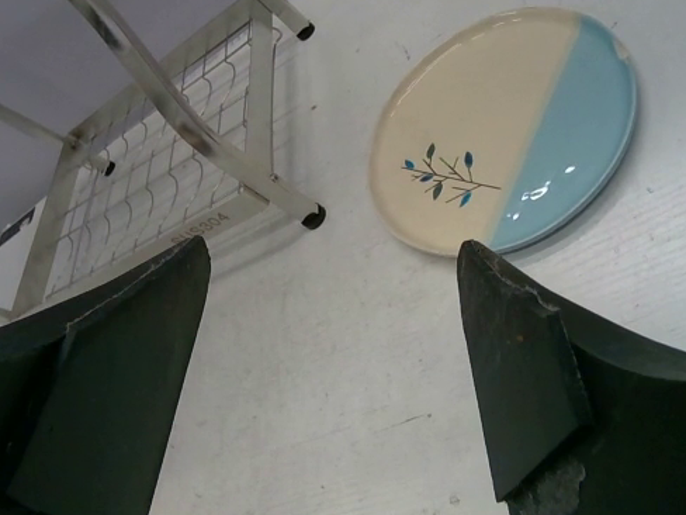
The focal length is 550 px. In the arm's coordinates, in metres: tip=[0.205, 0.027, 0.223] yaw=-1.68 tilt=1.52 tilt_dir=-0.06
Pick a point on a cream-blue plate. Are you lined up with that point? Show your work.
Cream-blue plate: at (509, 128)
Spot straight below the gripper: (587, 411)
Error right in the picture: about -0.007 m
Error up in the picture: about 0.190 m
Picture right, in the arm's axes = (cos(yaw), sin(yaw)) = (cos(-1.68), sin(-1.68)) = (-0.109, -0.994)
Picture up, in the arm's axes = (-sin(yaw), cos(yaw)) = (0.994, -0.109)
Move = error right * picture right + error up * picture up = -0.007 * (-0.109, -0.994) + 0.190 * (0.994, -0.109) = (0.190, -0.014) m
Goal = tip + move = (0.205, 0.027) + (0.190, -0.014) = (0.395, 0.013) m
Length of the move = sqrt(0.190^2 + (-0.014)^2) = 0.191 m
Lined up (within 0.02 m)? 0.191 >= 0.02, so no
